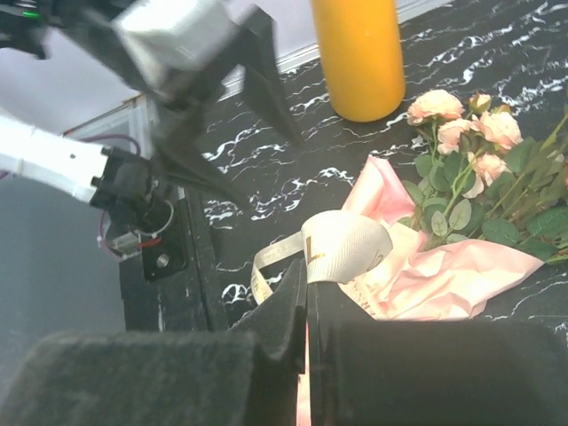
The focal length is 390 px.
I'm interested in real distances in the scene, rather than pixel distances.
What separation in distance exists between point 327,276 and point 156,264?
0.53 meters

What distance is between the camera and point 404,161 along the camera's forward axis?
55.3 centimetres

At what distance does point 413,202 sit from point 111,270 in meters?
0.47

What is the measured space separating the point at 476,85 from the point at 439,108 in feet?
0.43

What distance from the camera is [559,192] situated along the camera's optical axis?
39.2 cm

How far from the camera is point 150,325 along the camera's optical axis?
1.822 ft

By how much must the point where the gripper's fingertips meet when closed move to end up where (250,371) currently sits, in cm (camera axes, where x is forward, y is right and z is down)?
(-11.2, -1.3, -0.6)

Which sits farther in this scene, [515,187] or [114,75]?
[114,75]

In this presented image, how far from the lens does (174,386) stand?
1.22 inches

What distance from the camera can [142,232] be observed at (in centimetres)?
60.7

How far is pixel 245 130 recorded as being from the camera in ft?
2.23

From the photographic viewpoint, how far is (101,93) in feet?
2.59

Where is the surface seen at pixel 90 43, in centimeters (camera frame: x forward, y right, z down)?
(29.2, -14.1, -12.4)

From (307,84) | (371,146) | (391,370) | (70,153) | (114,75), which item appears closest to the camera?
(391,370)

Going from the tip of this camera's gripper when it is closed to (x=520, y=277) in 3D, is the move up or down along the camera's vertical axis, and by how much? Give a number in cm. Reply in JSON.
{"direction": "down", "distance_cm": 4.7}

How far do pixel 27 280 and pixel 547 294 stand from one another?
0.77 meters

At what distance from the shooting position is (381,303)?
15.58 inches

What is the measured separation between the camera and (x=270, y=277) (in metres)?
0.53

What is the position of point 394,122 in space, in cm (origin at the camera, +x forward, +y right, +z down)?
(59.1, 17.3, -14.1)

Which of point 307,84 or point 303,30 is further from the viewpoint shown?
point 303,30

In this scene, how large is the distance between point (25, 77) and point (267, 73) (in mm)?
629

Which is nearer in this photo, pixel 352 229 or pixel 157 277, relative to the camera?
pixel 352 229

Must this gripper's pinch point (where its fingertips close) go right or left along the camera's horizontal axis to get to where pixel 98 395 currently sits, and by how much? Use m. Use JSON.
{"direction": "left", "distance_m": 0.025}

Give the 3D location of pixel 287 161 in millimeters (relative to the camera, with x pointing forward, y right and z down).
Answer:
(619, 6, -81)

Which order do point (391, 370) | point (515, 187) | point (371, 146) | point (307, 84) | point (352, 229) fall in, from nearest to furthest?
1. point (391, 370)
2. point (352, 229)
3. point (515, 187)
4. point (371, 146)
5. point (307, 84)

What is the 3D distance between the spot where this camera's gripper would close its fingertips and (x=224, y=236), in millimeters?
453

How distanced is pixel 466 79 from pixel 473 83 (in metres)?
0.01
